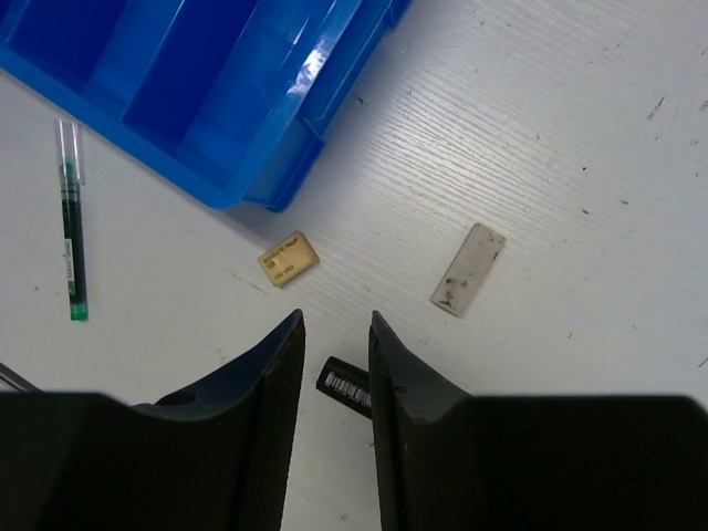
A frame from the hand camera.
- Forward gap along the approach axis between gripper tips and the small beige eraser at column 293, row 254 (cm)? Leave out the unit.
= 9.9
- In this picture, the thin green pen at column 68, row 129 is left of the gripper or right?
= left
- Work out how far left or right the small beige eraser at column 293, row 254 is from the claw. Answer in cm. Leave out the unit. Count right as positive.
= -3.2
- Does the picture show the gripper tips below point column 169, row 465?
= no
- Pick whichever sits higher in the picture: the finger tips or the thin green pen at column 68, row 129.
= the thin green pen at column 68, row 129
